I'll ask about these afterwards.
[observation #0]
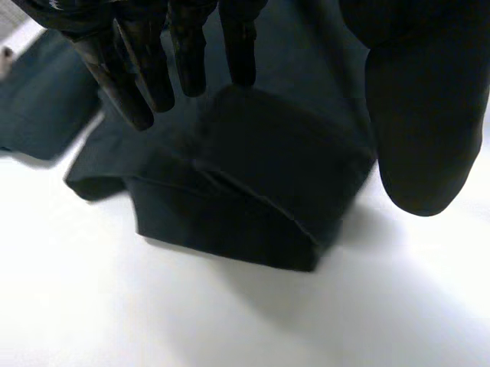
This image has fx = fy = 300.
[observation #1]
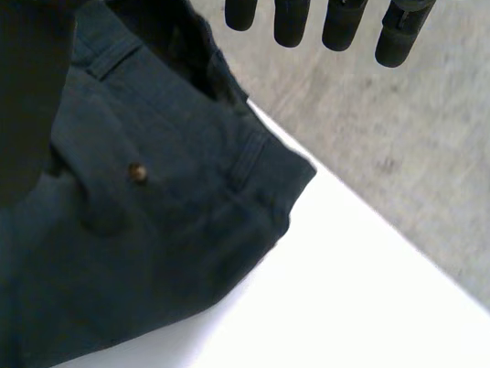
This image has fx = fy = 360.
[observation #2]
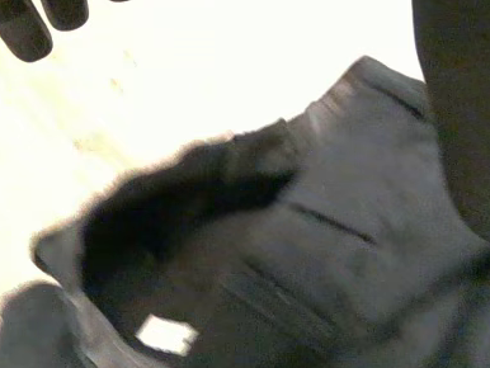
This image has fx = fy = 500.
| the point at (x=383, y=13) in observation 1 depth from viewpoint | 0.562 meters. |
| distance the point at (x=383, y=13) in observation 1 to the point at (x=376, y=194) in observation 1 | 0.288 meters. |
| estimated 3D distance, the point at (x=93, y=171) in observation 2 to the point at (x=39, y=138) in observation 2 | 0.075 meters. |
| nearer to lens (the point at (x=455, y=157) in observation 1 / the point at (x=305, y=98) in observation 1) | The point at (x=455, y=157) in observation 1. |
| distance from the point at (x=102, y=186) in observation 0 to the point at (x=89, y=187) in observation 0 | 0.012 meters. |
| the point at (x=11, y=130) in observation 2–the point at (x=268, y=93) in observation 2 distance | 0.369 meters. |
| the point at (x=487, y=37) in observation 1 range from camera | 0.512 meters. |
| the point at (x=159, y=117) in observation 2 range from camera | 0.651 meters. |
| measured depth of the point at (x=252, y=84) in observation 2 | 0.732 meters. |
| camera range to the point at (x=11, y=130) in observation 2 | 0.548 meters. |
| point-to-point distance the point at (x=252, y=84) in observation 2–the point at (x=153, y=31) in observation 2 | 0.168 meters. |
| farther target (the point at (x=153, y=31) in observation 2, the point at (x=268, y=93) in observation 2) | The point at (x=268, y=93) in observation 2. |
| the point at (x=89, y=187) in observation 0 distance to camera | 0.295 meters. |
